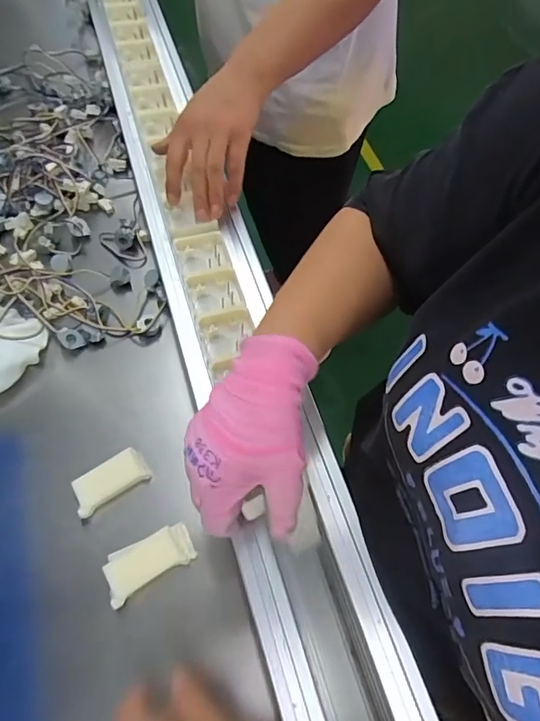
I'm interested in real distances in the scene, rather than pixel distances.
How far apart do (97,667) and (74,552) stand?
0.111 m

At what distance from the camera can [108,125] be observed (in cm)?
80.2

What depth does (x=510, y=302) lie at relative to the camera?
22.9cm

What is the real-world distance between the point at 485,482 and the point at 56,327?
0.546m

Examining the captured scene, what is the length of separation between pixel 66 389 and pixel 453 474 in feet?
1.619

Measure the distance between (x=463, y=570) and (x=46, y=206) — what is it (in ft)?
2.332

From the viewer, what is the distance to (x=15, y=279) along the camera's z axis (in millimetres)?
638

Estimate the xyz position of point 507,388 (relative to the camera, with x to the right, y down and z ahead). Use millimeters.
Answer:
(116, 14, 232)

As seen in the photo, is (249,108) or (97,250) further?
(97,250)

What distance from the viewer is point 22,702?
1.450 feet

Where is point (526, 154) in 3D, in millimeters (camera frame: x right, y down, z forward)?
(120, -96, 224)

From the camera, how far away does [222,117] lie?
19.44 inches

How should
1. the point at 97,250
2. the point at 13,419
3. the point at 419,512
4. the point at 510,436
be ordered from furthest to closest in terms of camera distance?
the point at 97,250 → the point at 13,419 → the point at 419,512 → the point at 510,436

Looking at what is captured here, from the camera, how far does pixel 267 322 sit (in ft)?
1.178

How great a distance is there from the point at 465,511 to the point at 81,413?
470 mm

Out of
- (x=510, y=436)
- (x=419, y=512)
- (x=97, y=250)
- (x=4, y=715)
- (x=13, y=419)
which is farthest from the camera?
(x=97, y=250)

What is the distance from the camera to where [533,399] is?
0.734 feet

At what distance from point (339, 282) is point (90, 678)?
446 millimetres

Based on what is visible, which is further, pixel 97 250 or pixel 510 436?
pixel 97 250

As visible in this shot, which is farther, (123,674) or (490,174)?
(123,674)

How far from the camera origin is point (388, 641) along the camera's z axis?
1.140 feet

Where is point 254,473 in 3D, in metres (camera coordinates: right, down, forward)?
(-0.010, 0.071, 0.300)

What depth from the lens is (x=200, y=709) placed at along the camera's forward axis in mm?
293
